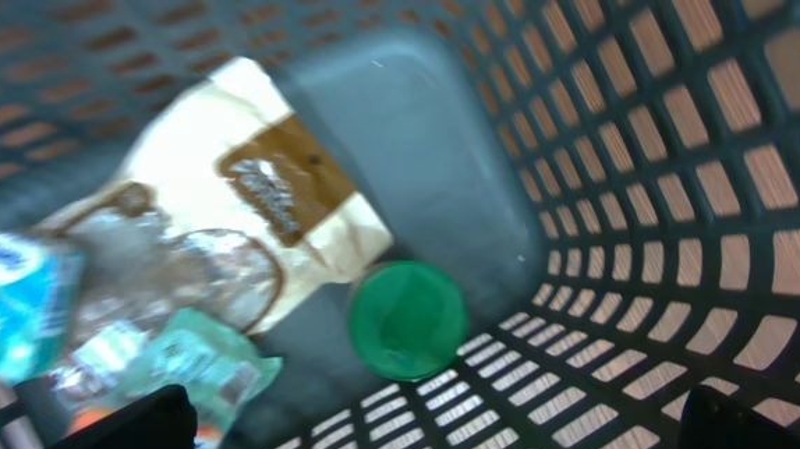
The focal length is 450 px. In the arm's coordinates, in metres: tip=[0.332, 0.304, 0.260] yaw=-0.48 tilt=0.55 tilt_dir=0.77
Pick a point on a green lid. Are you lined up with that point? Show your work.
Green lid: at (409, 325)
Going straight down, the gripper lands at: (360, 331)
Error right in the image ≈ 0.027 m
Error up in the image ≈ 0.003 m
Image right, in the arm's axes = (cos(yaw), sin(yaw)) = (cos(-0.48), sin(-0.48)) = (0.887, -0.462)
Image up, in the arm's axes = (-sin(yaw), cos(yaw)) = (0.462, 0.887)
Move = error right * image right + error up * image up = 0.027 * (0.887, -0.462) + 0.003 * (0.462, 0.887) = (0.025, -0.010) m
Goal = tip + move = (0.332, 0.304) + (0.025, -0.010) = (0.357, 0.294) m
Length of the move = sqrt(0.025^2 + (-0.010)^2) = 0.027 m
Lined up (within 0.02 m)? 0.027 >= 0.02, so no
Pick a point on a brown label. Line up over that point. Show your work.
Brown label: at (279, 169)
Going straight down, the gripper lands at: (360, 331)
Error right in the image ≈ -0.050 m
Error up in the image ≈ 0.099 m
Image right, in the arm's axes = (cos(yaw), sin(yaw)) = (cos(-0.48), sin(-0.48)) = (0.887, -0.462)
Image up, in the arm's axes = (-sin(yaw), cos(yaw)) = (0.462, 0.887)
Move = error right * image right + error up * image up = -0.050 * (0.887, -0.462) + 0.099 * (0.462, 0.887) = (0.001, 0.111) m
Goal = tip + move = (0.332, 0.304) + (0.001, 0.111) = (0.333, 0.415) m
Length of the move = sqrt(0.001^2 + 0.111^2) = 0.111 m
Lined up before the move (within 0.02 m)? 0.111 >= 0.02, so no
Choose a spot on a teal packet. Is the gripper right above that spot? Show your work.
Teal packet: at (25, 269)
Going straight down, the gripper lands at: (360, 331)
Error right in the image ≈ -0.179 m
Error up in the image ≈ 0.032 m
Image right, in the arm's axes = (cos(yaw), sin(yaw)) = (cos(-0.48), sin(-0.48)) = (0.887, -0.462)
Image up, in the arm's axes = (-sin(yaw), cos(yaw)) = (0.462, 0.887)
Move = error right * image right + error up * image up = -0.179 * (0.887, -0.462) + 0.032 * (0.462, 0.887) = (-0.144, 0.111) m
Goal = tip + move = (0.332, 0.304) + (-0.144, 0.111) = (0.188, 0.415) m
Length of the move = sqrt((-0.144)^2 + 0.111^2) = 0.182 m
Lined up (within 0.02 m)? 0.182 >= 0.02, so no
